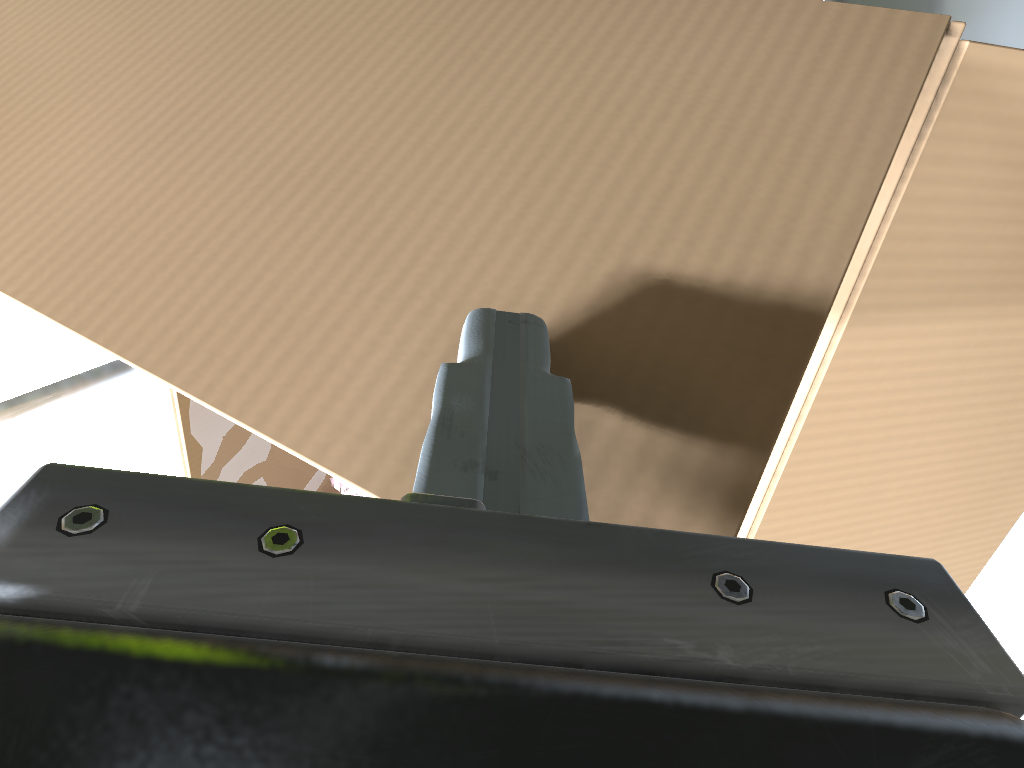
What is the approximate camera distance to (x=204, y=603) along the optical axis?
0.202ft

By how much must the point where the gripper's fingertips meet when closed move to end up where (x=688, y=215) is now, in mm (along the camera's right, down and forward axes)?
(54, -40, 26)

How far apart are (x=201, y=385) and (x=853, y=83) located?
22.4 centimetres

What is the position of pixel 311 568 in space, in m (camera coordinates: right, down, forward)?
(-0.021, 0.019, 0.067)

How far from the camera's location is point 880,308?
0.270m

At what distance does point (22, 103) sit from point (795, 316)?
338mm

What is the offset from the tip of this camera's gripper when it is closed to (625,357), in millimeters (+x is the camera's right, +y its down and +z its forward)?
(32, 3, 4)

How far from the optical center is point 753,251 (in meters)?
0.178

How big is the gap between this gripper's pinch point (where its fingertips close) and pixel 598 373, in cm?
2.6

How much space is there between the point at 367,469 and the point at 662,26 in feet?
0.644

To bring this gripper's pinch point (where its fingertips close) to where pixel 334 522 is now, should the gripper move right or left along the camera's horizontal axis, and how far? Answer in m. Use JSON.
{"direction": "left", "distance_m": 0.018}

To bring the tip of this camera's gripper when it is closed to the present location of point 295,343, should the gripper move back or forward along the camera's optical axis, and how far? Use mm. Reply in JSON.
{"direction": "forward", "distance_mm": 25}

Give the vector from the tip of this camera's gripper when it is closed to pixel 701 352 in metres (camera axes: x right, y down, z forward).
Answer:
(0.051, 0.002, 0.001)

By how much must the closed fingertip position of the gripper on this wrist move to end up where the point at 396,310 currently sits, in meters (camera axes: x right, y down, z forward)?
(-0.032, -0.012, 0.025)

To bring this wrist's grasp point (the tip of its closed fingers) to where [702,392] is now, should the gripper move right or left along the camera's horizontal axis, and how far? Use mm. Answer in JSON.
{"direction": "right", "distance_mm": 49}

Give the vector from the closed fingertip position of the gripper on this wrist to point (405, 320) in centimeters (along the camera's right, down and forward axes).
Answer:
(-2.9, -0.9, 2.3)

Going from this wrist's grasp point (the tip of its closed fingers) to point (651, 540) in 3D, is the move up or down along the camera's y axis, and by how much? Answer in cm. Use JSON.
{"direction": "down", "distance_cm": 2.9}

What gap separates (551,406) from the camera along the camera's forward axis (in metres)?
0.123

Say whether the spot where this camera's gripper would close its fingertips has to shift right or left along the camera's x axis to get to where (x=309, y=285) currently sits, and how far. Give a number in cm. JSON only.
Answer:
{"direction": "left", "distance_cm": 6.1}

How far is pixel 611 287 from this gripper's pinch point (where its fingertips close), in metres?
0.039
